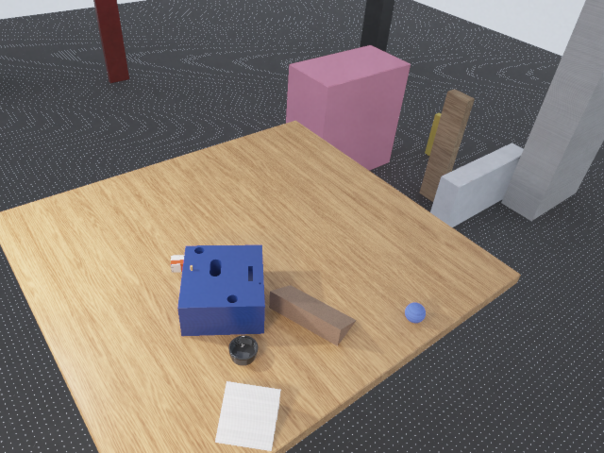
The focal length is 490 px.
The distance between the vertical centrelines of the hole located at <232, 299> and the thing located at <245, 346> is 7 centimeters.
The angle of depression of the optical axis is 40 degrees.
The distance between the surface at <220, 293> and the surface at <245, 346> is 11 centimeters.
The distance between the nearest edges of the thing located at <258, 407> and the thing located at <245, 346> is 6 centimeters.
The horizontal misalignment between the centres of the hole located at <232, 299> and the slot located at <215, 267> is 9 centimeters.
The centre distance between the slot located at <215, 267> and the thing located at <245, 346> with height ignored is 15 centimeters.
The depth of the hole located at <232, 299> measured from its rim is 2 centimeters.
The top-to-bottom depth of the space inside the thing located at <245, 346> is 2 centimeters.
